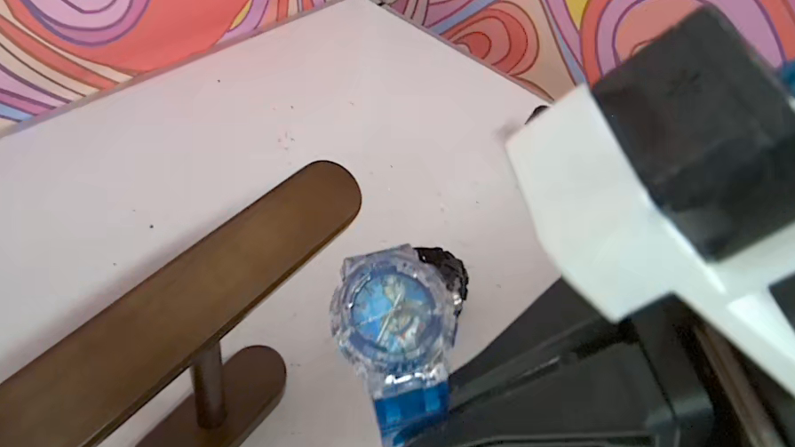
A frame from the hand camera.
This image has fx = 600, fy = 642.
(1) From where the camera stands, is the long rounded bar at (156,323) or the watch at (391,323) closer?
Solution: The watch
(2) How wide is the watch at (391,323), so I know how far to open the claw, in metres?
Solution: 0.035 m
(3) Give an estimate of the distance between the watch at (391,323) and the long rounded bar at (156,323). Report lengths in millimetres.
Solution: 166 mm
